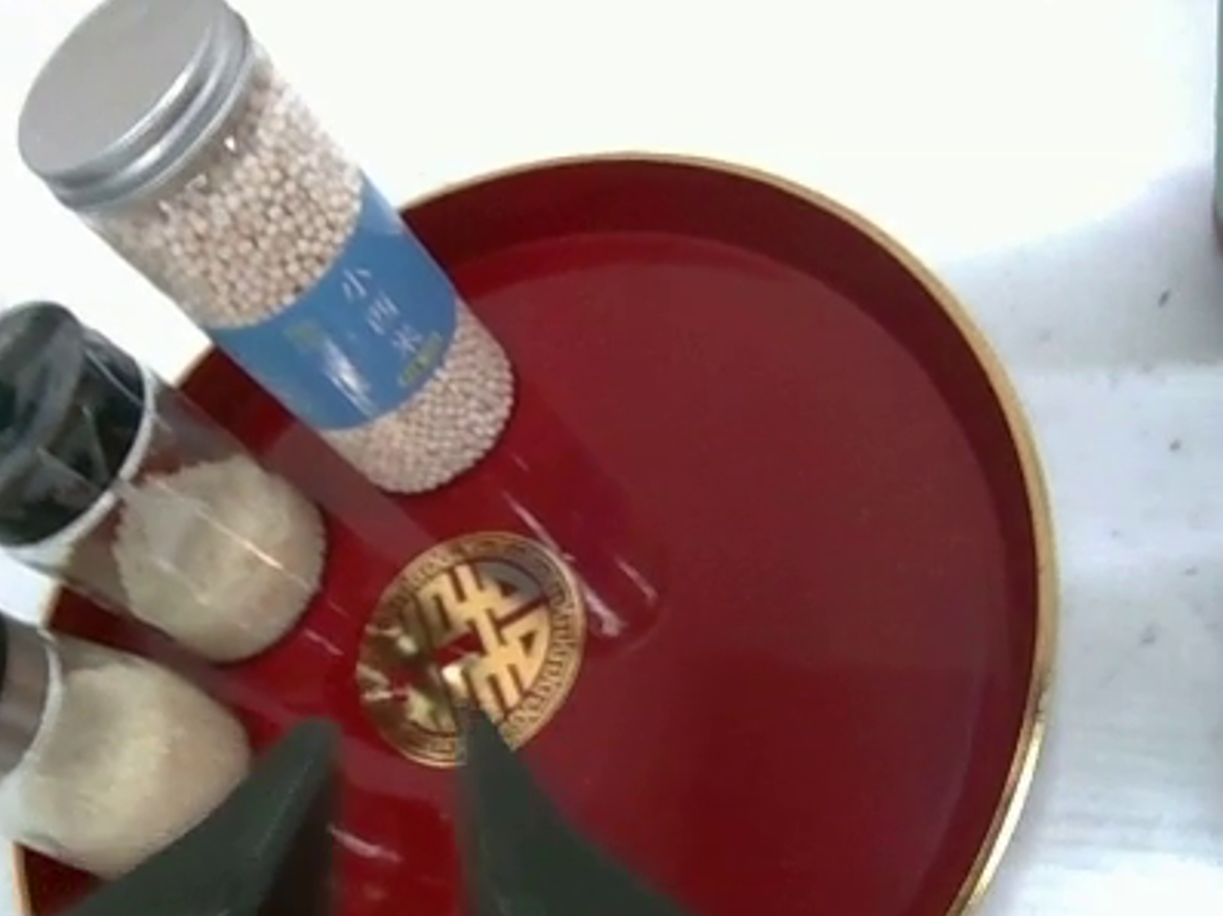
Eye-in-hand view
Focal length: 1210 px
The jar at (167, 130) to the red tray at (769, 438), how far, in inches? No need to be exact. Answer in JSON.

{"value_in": 7}

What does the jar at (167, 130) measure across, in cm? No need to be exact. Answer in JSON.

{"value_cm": 6}

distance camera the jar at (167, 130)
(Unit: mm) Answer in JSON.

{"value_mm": 254}

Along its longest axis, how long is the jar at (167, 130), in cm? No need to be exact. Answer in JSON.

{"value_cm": 15}

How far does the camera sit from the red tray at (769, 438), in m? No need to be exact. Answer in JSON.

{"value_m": 0.32}

